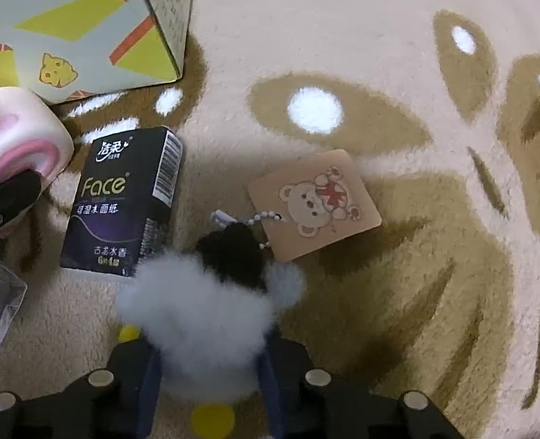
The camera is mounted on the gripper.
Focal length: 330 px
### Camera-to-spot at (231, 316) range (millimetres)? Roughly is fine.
The depth is 100 mm.

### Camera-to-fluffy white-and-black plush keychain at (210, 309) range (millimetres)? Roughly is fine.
The depth is 100 mm.

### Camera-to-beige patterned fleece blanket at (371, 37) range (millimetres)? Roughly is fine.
The depth is 169 mm.

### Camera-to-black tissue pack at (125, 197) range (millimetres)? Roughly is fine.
The depth is 118 mm.

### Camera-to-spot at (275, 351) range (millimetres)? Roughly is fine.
The depth is 91 mm.

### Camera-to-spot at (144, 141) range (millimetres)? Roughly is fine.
The depth is 126 mm.

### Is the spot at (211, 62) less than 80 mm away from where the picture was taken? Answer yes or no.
no

